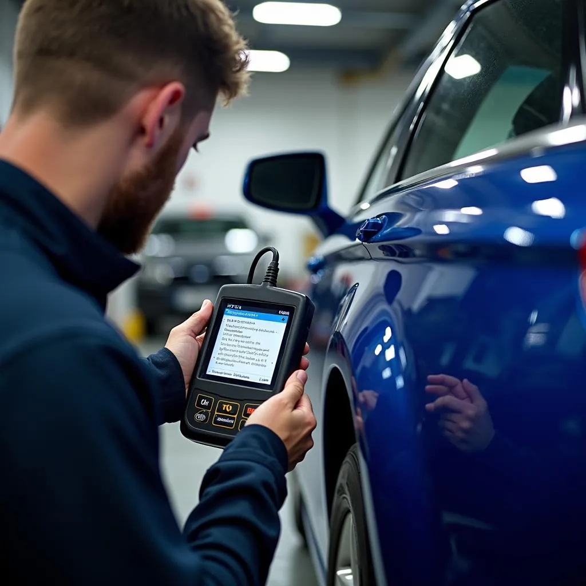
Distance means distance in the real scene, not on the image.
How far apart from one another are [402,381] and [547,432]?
0.24 metres

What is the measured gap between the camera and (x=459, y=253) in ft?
2.78

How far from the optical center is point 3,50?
24.0 feet

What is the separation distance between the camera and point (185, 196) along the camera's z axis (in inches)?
474

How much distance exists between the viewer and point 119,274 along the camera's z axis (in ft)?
2.73

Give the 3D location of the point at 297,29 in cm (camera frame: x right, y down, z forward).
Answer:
(7, -393, 1052)

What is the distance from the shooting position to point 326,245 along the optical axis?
6.57ft

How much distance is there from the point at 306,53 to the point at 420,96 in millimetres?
10399

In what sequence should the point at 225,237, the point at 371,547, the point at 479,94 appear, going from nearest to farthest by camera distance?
the point at 371,547 < the point at 479,94 < the point at 225,237

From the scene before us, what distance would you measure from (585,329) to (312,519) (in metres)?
1.33

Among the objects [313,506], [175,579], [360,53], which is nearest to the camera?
[175,579]

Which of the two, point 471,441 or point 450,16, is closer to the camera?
point 471,441

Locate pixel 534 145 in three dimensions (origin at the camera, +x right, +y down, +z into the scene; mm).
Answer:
(269, -164, 783)

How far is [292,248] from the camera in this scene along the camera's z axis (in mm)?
12328

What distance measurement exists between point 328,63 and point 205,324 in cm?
1094

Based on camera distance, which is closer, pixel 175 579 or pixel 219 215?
pixel 175 579

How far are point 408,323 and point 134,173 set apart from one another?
1.32ft

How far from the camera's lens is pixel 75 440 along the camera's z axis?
2.02 feet

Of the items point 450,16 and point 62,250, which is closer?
point 62,250

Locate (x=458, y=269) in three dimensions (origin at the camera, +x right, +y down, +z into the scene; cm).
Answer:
(20, -3, 85)

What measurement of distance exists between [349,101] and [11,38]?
6.37 m

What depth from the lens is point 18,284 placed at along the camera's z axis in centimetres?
67

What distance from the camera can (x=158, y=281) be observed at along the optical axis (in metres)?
8.09
